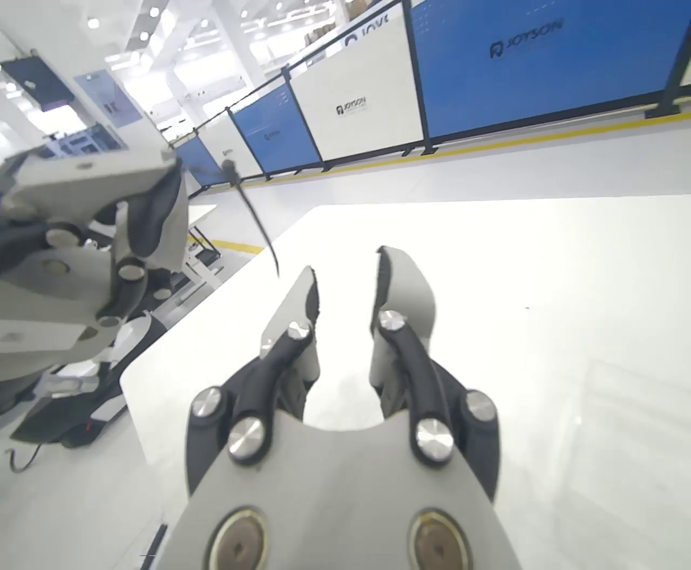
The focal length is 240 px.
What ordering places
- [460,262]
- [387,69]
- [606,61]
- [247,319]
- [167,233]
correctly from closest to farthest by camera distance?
[167,233] → [460,262] → [247,319] → [606,61] → [387,69]

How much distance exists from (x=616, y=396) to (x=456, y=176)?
1.567m

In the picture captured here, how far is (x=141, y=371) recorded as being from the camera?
40.5 cm

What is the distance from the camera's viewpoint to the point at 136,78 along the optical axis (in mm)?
3692

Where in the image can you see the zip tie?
(253,214)

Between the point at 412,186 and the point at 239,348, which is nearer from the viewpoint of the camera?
the point at 239,348

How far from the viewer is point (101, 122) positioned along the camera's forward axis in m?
3.028

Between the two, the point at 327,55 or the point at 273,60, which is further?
the point at 273,60

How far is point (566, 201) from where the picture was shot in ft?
1.141

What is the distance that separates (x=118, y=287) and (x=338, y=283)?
299 millimetres

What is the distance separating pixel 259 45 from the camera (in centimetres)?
400.8

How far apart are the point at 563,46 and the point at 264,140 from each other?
2.807 m

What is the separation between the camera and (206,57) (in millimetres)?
3956

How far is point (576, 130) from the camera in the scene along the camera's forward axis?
1.372 meters

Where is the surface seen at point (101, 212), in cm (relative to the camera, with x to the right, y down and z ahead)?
(-10.9, -2.3, 10.0)

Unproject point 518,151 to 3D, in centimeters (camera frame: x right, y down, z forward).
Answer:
(94.7, -70.7, 146.3)

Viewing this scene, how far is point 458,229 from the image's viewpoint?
1.278 feet

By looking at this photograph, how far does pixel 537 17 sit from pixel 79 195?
188.5 cm
